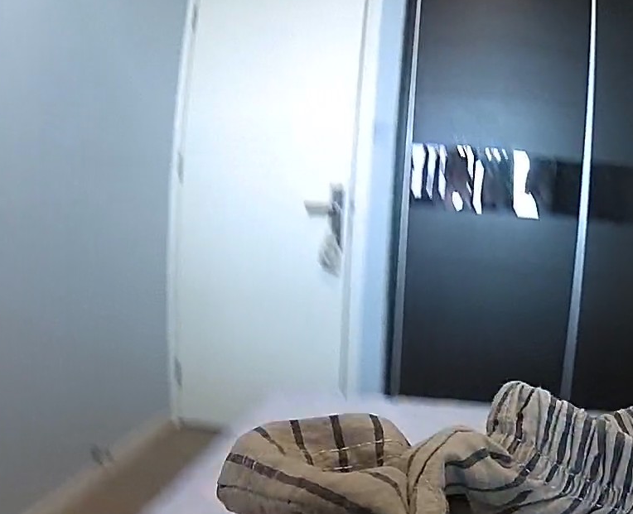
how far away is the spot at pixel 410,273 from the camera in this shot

8.3 feet

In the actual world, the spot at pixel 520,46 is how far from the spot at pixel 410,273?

3.5 feet

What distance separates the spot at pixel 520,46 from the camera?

7.7 feet

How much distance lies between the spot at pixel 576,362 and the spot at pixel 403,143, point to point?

3.8 feet

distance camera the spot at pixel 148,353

8.2 feet

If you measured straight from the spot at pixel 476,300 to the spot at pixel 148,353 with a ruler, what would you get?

4.5 feet

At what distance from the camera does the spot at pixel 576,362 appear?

7.7 feet

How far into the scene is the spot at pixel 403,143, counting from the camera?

8.2 feet

